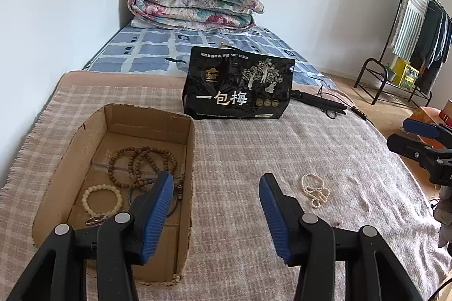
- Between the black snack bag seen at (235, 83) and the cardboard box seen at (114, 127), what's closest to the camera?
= cardboard box
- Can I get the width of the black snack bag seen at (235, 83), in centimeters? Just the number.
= 15
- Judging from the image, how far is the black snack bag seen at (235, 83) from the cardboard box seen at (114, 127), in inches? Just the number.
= 10
